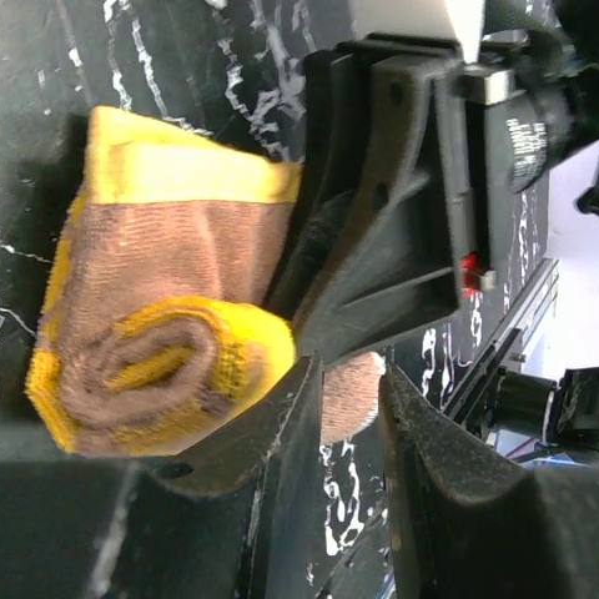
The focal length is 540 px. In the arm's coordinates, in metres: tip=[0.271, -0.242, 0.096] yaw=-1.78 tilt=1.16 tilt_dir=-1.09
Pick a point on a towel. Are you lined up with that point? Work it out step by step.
Towel: pixel (164, 352)
Going straight down, the gripper lands at: (151, 330)
Offset right in the picture ≈ -0.021 m, after correcting for the viewing angle (in raw pixels, the point is right of the landing spot)
Offset up in the picture ≈ 0.005 m, after correcting for the viewing angle (in raw pixels, the point is below the landing spot)
Picture right, in the arm's axes = (cos(yaw), sin(yaw)) = (cos(-1.78), sin(-1.78)) = (-0.208, -0.978)
Picture up, in the arm's axes = (-sin(yaw), cos(yaw)) = (0.978, -0.208)
Move = offset right × picture right + offset up × picture up = -0.021 × (-0.208, -0.978) + 0.005 × (0.978, -0.208) = (0.009, 0.019) m
New position = tip + move = (0.271, -0.242) + (0.009, 0.019) = (0.280, -0.223) m
Length of the move = √(0.009² + 0.019²) = 0.021 m
Lined up (within 0.02 m)? 0.021 ≥ 0.02, so no
